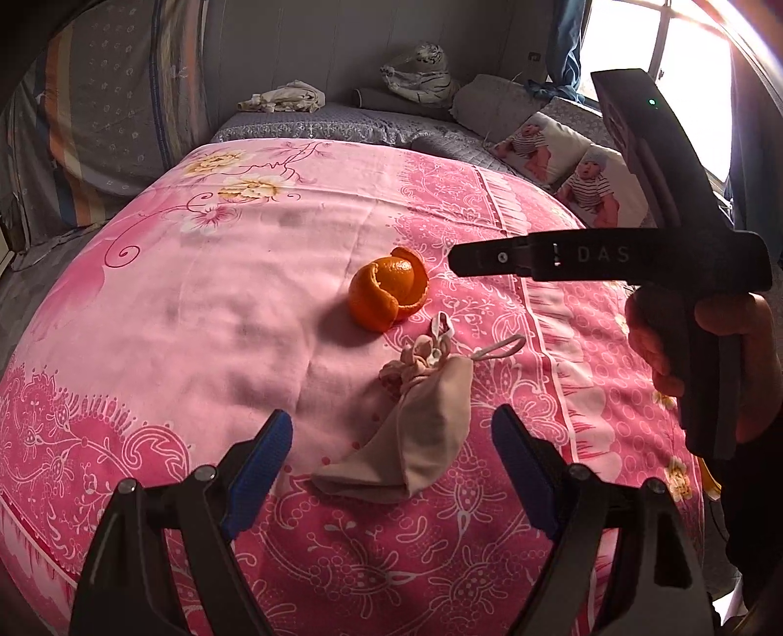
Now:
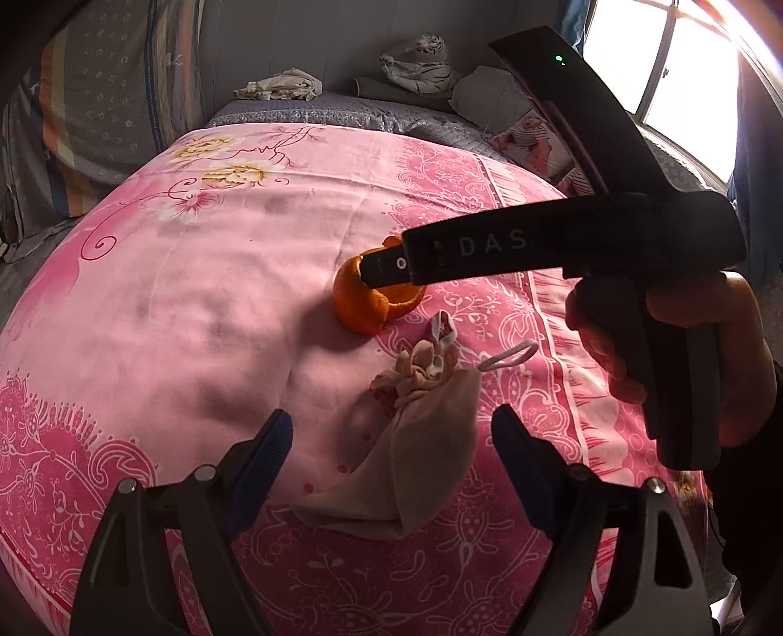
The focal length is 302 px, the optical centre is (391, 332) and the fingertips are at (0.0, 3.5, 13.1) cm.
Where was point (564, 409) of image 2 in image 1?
[552, 397]
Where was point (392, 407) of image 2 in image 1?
[398, 393]
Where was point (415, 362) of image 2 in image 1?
[417, 353]
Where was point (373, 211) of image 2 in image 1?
[378, 223]
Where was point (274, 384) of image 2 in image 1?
[296, 374]
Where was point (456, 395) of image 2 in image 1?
[450, 379]
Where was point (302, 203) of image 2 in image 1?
[313, 217]
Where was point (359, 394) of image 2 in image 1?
[369, 381]
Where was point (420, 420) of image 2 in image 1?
[420, 399]
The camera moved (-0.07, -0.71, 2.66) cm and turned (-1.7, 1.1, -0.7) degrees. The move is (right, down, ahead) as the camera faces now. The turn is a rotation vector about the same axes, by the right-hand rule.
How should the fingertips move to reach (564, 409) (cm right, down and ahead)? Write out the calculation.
Same point in image 1: (552, 397)
Lens distortion: too large to triangulate
Estimated depth ≈ 16.6 cm
Right of the camera ≈ 11.0 cm
Down from the camera ≈ 4.9 cm
From the fingertips = (right, down, depth) − fingertips = (11.0, 4.9, 16.6) − (0.0, 3.5, 13.1) = (11.0, 1.4, 3.5) cm
Between the fingers? no
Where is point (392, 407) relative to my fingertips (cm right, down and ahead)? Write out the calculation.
Same point in image 1: (398, 393)
Lens distortion: small
Without the rotation = (398, 393) rotated by (1.7, -1.1, 0.7) degrees = (391, 384)
Parallax in y = 384 − 407 = -23 px
Pixels from centre = 384 − 332 = 52 px
Depth = (focal length × move down − pixels from centre × move ahead) / parallax = (302 × (-0.71) − 52 × 2.66) / (-23) = (-214.42 − 138.32) / (-23) = -352.74 / (-23) = 15.3 cm
Right of the camera = (x − centre x) × depth / focal length = (392 − 391) × 15.3 / 302 = 0.1 cm
Down from the camera = (y − centre y) × depth / focal length = (407 − 332) × 15.3 / 302 = 3.8 cm
From the fingertips = (right, down, depth) − fingertips = (0.1, 3.8, 15.3) − (0.0, 3.5, 13.1) = (0.1, 0.3, 2.2) cm
Between the fingers? no
